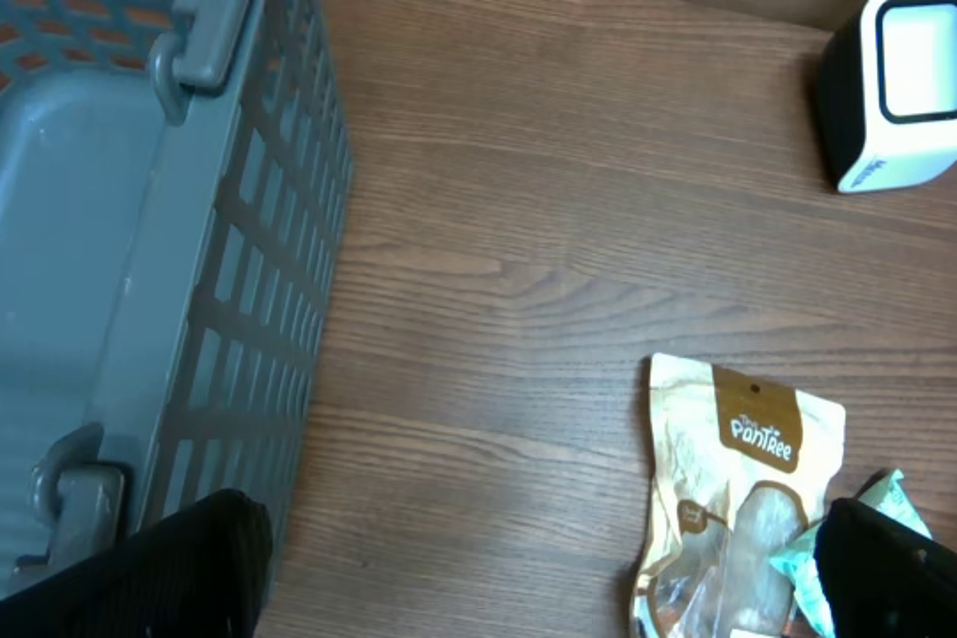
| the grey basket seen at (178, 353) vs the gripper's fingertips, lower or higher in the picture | higher |
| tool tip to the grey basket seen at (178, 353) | 111mm |
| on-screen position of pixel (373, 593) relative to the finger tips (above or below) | below |
